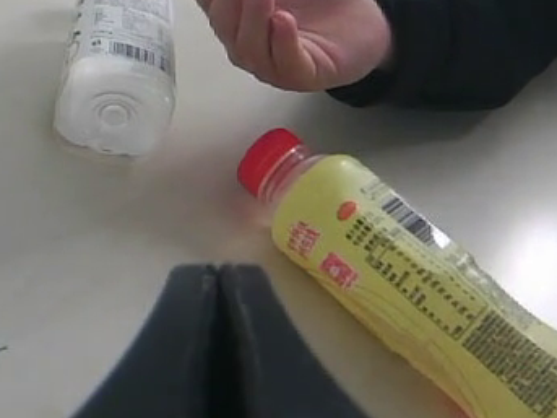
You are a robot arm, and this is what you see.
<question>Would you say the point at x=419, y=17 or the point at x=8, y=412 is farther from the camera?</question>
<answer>The point at x=419, y=17.</answer>
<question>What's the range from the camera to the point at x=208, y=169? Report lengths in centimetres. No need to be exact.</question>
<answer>47 cm.</answer>
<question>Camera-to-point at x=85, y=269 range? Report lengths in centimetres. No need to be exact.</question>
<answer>38 cm.</answer>
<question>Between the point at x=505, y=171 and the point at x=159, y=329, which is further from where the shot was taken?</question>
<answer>The point at x=505, y=171.</answer>
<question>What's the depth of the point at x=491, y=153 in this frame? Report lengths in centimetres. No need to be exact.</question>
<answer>61 cm.</answer>
